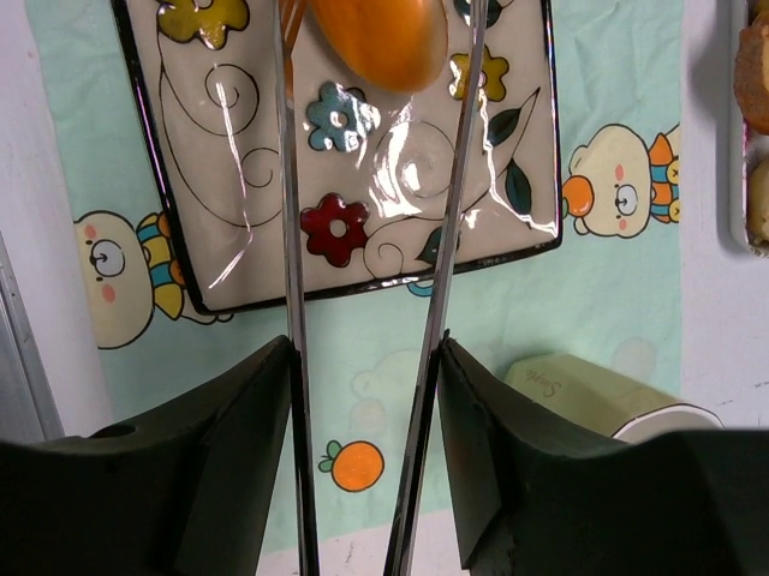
Prompt: Teleop check — nudging the hand 15 in forward, would it still be short of the bread located at x=751, y=77?
Response: No

Prompt: The flowered plate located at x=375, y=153: still ahead of the fingertips after they advance 10 in in the direction they face?
Response: No

Prompt: Which way is the bread located at x=751, y=77, left or right of the gripper jaws? Reply in plain English.
Response: Should be right.

